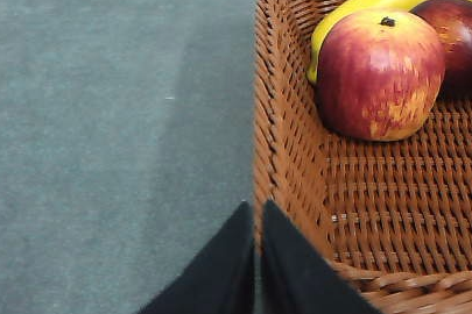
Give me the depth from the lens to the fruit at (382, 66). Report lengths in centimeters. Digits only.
27.6
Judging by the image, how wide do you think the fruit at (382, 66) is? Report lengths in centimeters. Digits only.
6.7
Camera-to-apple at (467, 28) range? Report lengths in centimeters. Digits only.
32.2
